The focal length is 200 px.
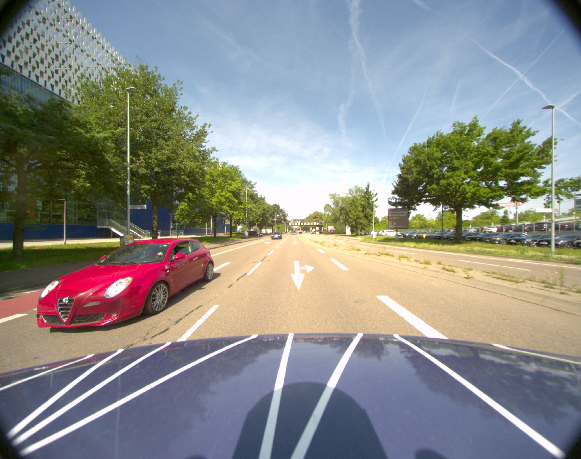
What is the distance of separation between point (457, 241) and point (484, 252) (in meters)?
10.4

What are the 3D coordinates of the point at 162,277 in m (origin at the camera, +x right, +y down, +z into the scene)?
(-2.66, 0.94, 4.21)

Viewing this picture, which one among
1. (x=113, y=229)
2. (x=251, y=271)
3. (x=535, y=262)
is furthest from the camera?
(x=113, y=229)

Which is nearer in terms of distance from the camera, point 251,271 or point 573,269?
point 251,271

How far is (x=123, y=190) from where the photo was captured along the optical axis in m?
13.6

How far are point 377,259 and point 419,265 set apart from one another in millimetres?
2063

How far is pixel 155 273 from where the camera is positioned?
4.15m

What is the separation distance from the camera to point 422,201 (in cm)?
2654

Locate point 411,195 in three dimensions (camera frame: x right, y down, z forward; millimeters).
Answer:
(15497, -4616, 26334)

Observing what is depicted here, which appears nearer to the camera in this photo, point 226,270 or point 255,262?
point 226,270

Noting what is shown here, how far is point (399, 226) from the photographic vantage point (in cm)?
2671

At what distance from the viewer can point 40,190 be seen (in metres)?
12.8

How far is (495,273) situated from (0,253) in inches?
1033

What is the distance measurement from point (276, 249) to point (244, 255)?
4.10 metres

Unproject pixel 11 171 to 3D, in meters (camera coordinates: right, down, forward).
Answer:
(-17.44, -3.73, 12.70)

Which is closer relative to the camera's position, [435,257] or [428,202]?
[435,257]

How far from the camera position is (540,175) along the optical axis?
18501 mm

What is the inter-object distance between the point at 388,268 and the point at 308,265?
3.42 metres

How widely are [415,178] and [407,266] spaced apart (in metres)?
17.9

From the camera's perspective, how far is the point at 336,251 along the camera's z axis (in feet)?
46.9

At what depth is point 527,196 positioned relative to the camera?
2117 centimetres

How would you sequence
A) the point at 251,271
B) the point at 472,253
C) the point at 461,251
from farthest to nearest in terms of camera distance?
the point at 461,251 > the point at 472,253 > the point at 251,271

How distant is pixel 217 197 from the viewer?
105 ft
